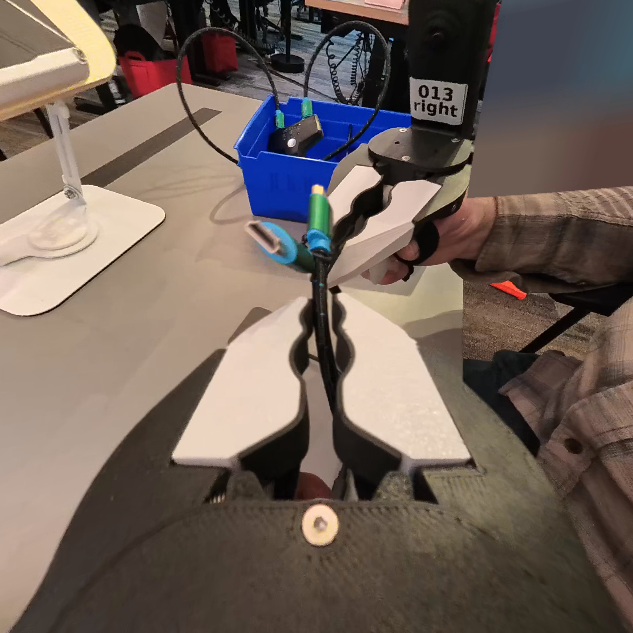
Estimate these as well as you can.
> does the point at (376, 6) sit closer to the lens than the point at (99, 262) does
No.
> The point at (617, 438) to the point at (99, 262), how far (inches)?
Approximately 20.8 in.
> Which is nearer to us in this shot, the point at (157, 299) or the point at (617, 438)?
The point at (617, 438).
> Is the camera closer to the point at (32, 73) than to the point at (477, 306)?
Yes.
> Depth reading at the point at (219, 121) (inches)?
Approximately 26.0 in.
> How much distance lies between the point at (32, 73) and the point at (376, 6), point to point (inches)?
Approximately 68.4 in.
